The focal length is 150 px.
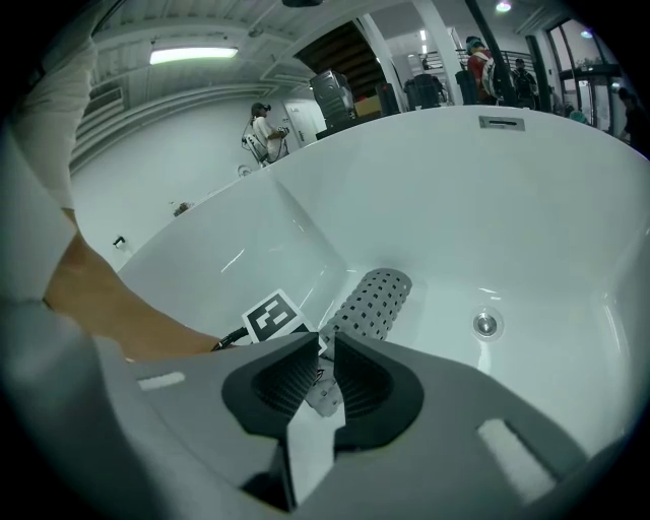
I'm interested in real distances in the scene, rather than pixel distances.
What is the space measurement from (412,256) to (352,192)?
0.254 m

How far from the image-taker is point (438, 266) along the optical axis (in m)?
0.380

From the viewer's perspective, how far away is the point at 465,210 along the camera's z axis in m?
0.276

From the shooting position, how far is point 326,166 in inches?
16.10

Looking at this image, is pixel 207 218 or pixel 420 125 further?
pixel 207 218

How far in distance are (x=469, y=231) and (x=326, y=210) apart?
0.414 m

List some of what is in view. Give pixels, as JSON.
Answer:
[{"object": "round metal drain", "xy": [486, 324]}]

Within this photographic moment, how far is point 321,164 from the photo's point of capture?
41.3 centimetres

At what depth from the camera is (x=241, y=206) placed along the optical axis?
0.453 meters

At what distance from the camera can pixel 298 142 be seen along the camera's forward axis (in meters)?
3.565

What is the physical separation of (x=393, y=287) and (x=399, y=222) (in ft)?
0.573

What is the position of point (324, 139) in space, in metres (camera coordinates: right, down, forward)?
(-0.012, -0.325, 0.367)

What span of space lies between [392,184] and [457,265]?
281mm

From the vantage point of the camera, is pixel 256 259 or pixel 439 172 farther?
pixel 256 259

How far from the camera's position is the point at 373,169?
0.350m

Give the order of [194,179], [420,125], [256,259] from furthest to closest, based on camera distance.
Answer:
[194,179]
[256,259]
[420,125]

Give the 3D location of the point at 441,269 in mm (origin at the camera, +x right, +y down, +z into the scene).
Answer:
(321, 39, 378)

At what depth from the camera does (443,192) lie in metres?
0.289
